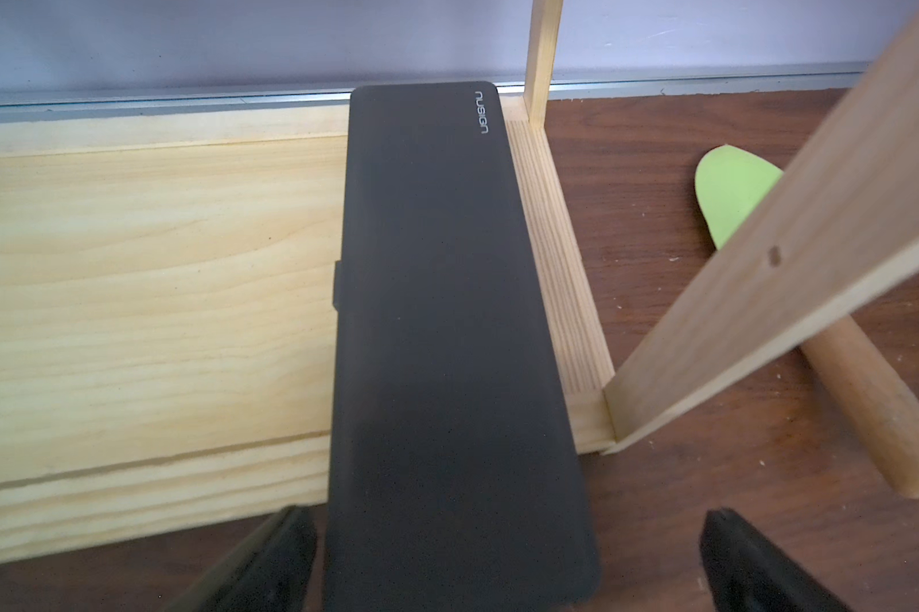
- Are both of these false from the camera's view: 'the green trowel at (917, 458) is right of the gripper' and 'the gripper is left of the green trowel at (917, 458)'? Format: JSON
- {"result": "no"}
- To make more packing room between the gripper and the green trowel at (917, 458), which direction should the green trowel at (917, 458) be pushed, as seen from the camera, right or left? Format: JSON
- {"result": "right"}
